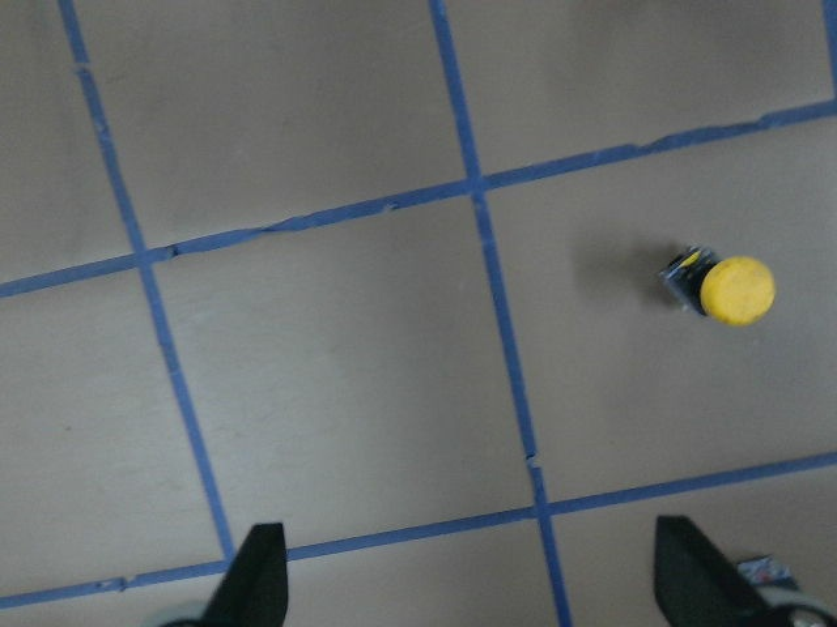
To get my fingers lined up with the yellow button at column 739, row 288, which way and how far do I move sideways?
right: 6.4 inches
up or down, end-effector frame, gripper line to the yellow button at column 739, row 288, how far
up: 2.1 inches
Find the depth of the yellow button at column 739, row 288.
roughly 13.1 inches
